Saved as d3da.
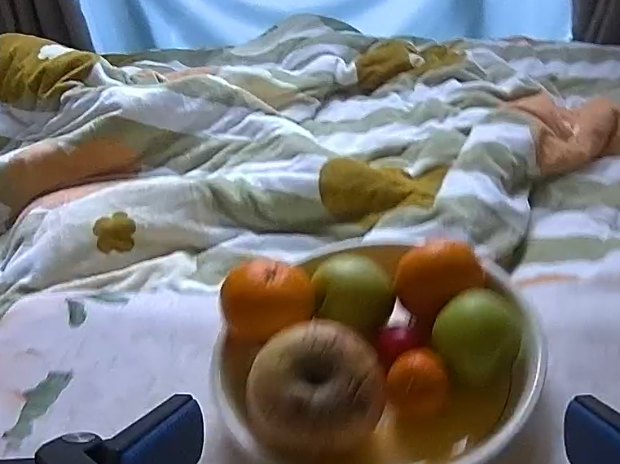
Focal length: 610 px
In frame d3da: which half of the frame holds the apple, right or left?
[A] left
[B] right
B
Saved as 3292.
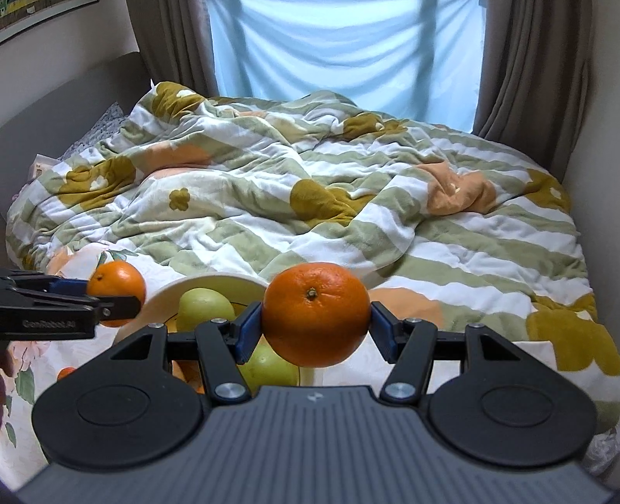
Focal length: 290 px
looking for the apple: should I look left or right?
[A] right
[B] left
B
